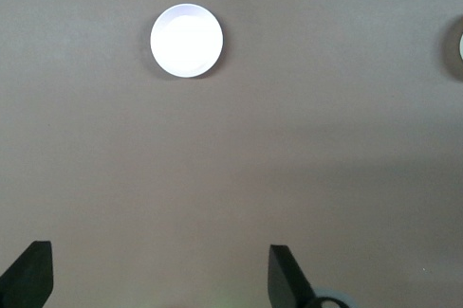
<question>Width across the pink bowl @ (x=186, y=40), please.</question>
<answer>Looks like 12.3 centimetres.</answer>
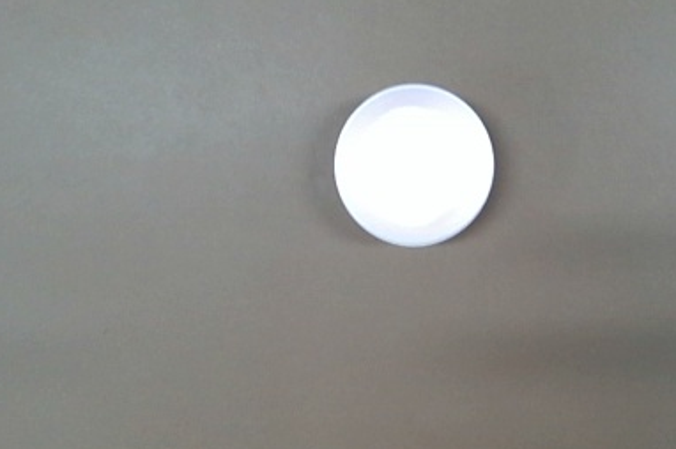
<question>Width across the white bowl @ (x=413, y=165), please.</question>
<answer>Looks like 12.3 centimetres.</answer>
